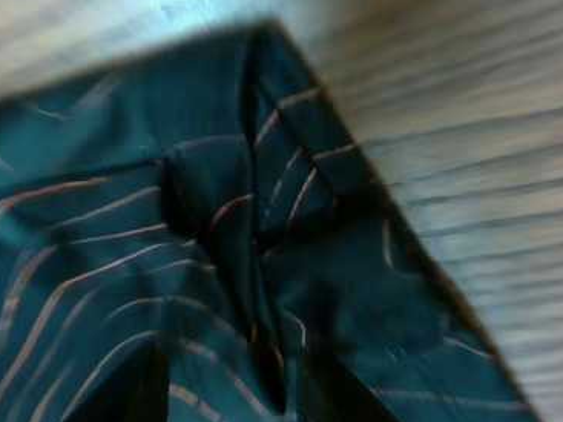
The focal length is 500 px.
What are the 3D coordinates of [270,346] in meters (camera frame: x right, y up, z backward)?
(-0.003, -0.038, -0.142)

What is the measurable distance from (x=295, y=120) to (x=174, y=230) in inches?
1.69

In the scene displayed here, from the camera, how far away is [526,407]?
15.4 cm

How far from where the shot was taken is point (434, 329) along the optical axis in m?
0.14

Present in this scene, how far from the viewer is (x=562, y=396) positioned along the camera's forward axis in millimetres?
152

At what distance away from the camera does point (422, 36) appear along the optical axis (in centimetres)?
10.6

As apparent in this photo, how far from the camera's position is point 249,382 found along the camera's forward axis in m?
0.15

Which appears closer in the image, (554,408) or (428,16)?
(428,16)

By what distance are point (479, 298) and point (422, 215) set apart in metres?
0.03

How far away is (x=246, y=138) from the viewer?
11.7 centimetres

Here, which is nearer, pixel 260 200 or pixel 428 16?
pixel 428 16

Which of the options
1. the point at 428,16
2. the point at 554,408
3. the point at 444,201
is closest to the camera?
the point at 428,16

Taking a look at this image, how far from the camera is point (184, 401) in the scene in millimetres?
156

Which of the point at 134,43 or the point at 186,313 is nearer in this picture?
the point at 134,43

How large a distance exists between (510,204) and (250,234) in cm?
6.2

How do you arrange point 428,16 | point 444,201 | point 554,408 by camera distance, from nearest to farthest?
point 428,16 < point 444,201 < point 554,408

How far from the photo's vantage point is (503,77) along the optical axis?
110 millimetres

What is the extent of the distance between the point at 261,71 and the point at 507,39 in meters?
0.05

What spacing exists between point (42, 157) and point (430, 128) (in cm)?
9.5

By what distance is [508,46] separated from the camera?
10.6 cm

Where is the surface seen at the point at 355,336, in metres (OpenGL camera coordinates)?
(0.020, -0.034, -0.141)

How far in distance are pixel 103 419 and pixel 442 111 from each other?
0.300 ft

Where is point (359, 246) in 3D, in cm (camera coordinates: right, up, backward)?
(1.9, -0.9, -12.8)
